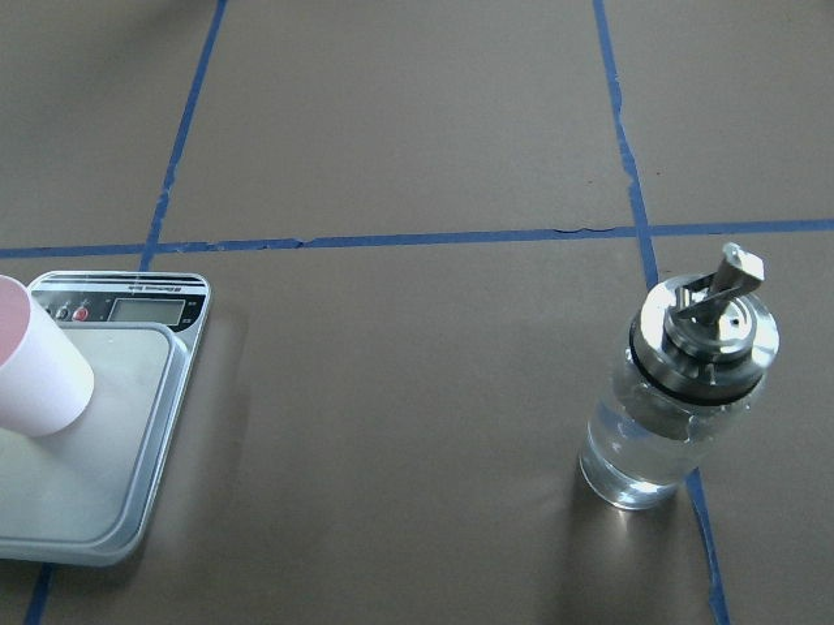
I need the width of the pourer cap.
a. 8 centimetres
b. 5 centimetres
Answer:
b
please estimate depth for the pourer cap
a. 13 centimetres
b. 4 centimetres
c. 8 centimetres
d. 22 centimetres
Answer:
d
